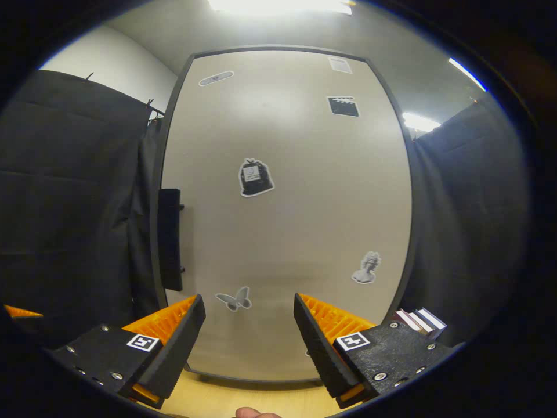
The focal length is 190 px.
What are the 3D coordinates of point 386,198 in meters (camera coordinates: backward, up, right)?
(-0.227, 0.017, 0.151)

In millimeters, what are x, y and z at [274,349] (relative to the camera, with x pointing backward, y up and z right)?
(-218, -255, 6)

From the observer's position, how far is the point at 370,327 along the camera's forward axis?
0.081m

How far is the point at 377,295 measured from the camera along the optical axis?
222 millimetres

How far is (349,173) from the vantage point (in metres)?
0.228

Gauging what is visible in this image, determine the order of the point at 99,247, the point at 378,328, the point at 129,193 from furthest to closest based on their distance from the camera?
the point at 129,193 > the point at 99,247 > the point at 378,328

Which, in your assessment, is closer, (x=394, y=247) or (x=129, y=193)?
(x=394, y=247)

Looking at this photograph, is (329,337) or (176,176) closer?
(329,337)

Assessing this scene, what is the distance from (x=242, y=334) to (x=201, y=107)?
1.341ft

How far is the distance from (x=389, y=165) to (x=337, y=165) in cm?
8.5

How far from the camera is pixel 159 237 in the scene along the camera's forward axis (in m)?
0.186

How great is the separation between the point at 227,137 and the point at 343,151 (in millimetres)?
158

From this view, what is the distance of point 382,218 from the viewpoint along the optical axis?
0.741ft

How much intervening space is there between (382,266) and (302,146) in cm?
21.6

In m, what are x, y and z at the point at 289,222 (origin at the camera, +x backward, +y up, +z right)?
(-0.225, -0.019, 0.014)

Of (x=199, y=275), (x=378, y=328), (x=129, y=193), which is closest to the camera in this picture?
(x=378, y=328)

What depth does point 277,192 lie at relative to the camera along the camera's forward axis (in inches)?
8.91

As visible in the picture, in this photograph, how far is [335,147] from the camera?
23.0 centimetres

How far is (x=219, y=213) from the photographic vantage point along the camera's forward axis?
0.223 metres

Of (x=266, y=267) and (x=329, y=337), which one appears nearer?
(x=329, y=337)

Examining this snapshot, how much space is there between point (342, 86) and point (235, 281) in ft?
1.249

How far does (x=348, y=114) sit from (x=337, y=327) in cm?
29.0

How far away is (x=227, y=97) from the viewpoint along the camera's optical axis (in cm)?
23.4
